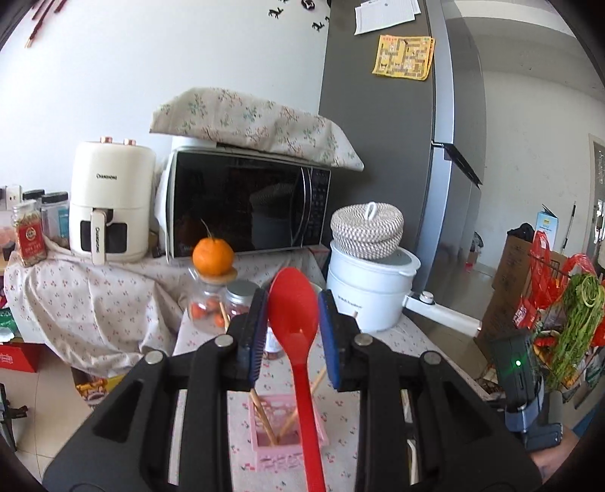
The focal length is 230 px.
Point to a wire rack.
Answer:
(559,310)

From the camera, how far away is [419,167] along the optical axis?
612 millimetres

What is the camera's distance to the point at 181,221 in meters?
0.467

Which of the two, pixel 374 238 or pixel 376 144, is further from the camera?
pixel 376 144

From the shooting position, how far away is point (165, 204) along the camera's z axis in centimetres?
45.8

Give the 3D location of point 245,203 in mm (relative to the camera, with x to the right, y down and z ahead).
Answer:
(-113, -84, 558)

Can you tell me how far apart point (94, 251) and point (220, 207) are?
1.024 feet

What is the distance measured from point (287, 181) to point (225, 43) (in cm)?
64.5

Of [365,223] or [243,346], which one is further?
[365,223]

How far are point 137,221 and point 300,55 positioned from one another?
0.947 m

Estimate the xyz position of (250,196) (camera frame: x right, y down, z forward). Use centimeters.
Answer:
(-10.2, -10.0, 55.8)

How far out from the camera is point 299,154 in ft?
1.884

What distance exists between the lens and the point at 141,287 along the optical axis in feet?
1.445

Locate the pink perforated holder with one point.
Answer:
(317, 427)

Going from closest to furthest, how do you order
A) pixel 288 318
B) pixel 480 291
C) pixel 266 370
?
pixel 288 318, pixel 266 370, pixel 480 291

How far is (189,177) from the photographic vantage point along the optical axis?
1.473ft

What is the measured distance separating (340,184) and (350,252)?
1.455ft

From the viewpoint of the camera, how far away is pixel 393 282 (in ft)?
1.512

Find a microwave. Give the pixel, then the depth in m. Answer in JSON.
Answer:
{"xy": [246, 204], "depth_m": 0.559}

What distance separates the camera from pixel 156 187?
54.1cm

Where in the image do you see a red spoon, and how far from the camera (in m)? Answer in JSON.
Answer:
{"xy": [297, 325], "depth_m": 0.114}
